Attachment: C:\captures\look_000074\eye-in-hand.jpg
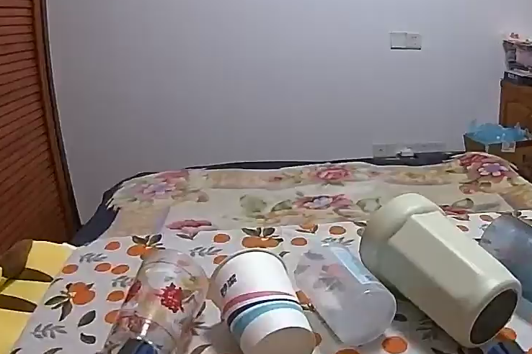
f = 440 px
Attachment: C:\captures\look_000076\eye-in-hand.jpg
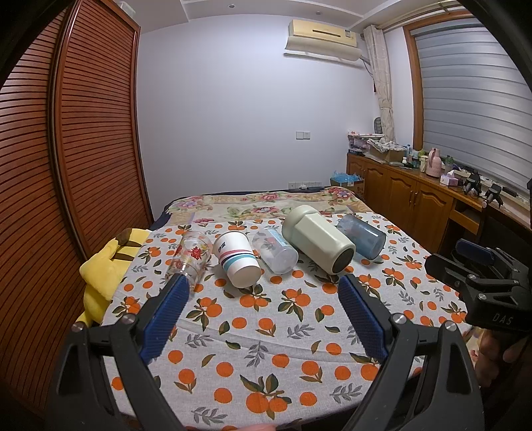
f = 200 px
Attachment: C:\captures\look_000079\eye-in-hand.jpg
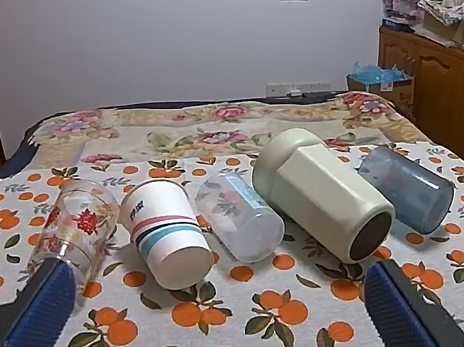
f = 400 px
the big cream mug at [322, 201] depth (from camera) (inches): 13.4
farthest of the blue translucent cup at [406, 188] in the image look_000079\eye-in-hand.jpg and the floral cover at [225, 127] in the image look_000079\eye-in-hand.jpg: floral cover
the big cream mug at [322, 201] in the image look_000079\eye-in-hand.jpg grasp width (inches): 2.8
